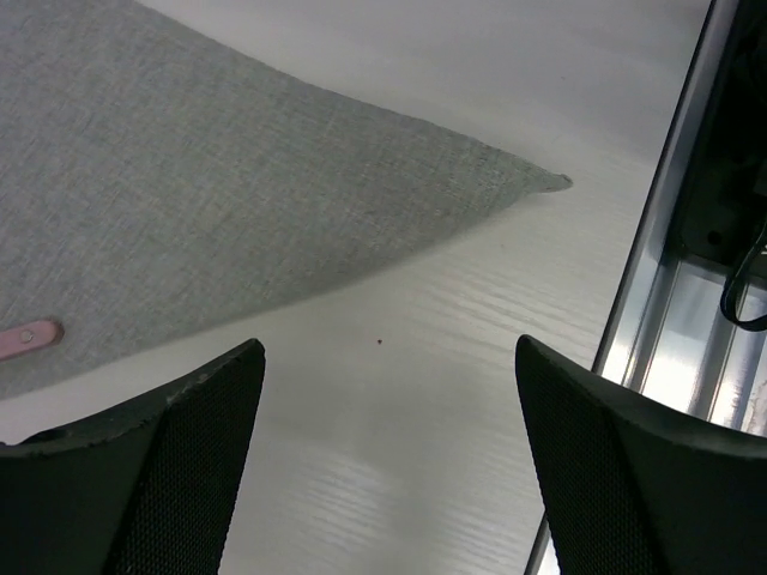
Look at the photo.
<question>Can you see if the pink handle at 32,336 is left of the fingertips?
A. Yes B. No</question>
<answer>A.</answer>
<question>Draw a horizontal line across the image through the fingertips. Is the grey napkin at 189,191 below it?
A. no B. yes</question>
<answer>A.</answer>
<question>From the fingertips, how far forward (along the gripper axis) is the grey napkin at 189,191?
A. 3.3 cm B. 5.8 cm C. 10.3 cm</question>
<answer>C.</answer>
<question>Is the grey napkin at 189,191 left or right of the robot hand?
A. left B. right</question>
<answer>A.</answer>
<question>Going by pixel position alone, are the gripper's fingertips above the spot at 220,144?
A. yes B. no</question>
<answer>B.</answer>
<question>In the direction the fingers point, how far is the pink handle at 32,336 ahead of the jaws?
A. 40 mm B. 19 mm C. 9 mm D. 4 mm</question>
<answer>A.</answer>
